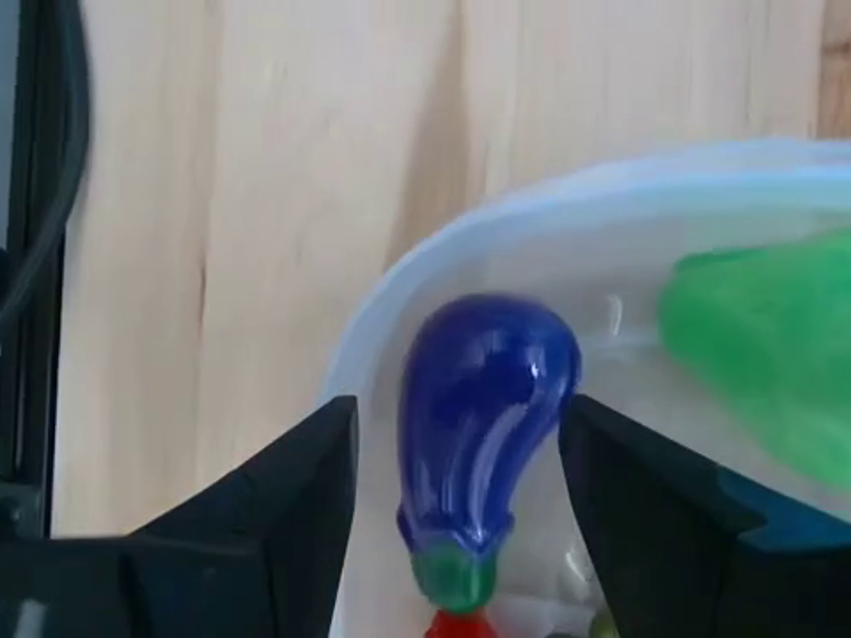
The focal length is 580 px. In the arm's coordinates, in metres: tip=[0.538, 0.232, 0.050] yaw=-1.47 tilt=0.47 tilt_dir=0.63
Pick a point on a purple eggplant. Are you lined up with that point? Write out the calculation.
Purple eggplant: pixel (481, 417)
Where the gripper would land: (473, 412)
Error right in the image ≈ 0.002 m
Error up in the image ≈ -0.001 m
Image right, in the arm's axes = (cos(yaw), sin(yaw)) = (cos(-1.47), sin(-1.47)) = (0.101, -0.995)
Image up, in the arm's axes = (-sin(yaw), cos(yaw)) = (0.995, 0.101)
Move = error right * image right + error up * image up = 0.002 * (0.101, -0.995) + (-0.001) * (0.995, 0.101) = (-0.001, -0.002) m
Goal = tip + move = (0.538, 0.232) + (-0.001, -0.002) = (0.537, 0.230) m
Length of the move = sqrt((-0.001)^2 + (-0.002)^2) = 0.002 m
Lined up (within 0.02 m)? 0.002 < 0.02, so yes
